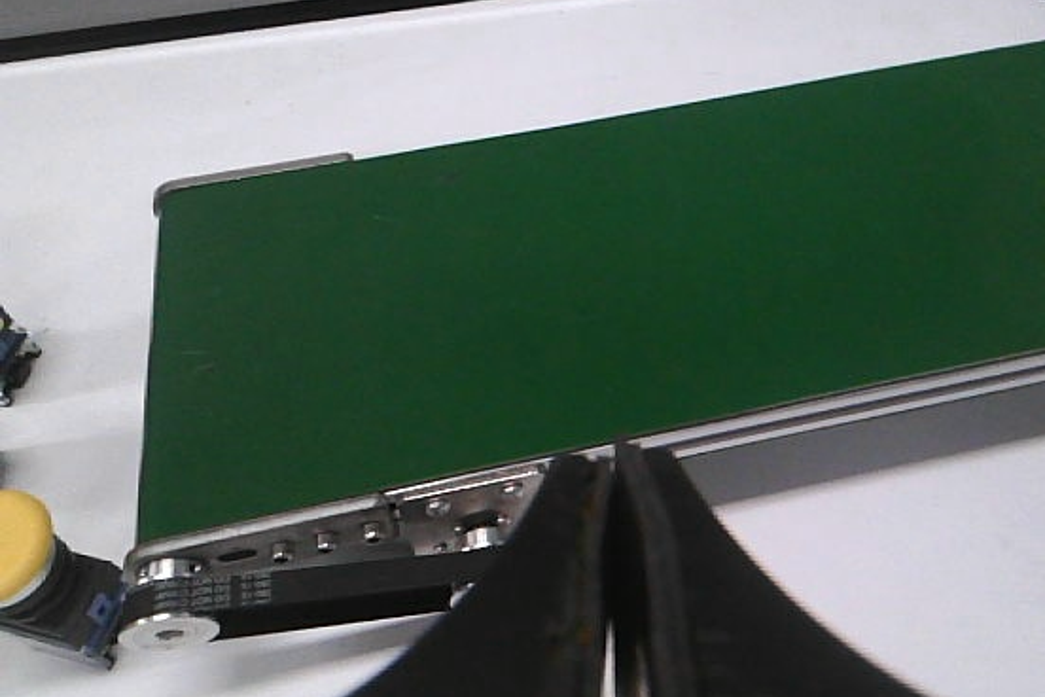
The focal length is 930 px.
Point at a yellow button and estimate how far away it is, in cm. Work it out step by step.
Location: (27, 533)
Endpoints: (26, 495), (26, 588)
Size in the image = 588 - 495 = 93 px
Physical size: about 2.8 cm
Distance = focal length * physical size / size in the image = 930 * 2.8 / 93 = 28.0 cm
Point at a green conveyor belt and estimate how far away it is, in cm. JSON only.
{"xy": [402, 319], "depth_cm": 33.7}
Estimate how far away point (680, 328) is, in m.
0.33
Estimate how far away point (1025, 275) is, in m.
0.34
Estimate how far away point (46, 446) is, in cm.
38.4
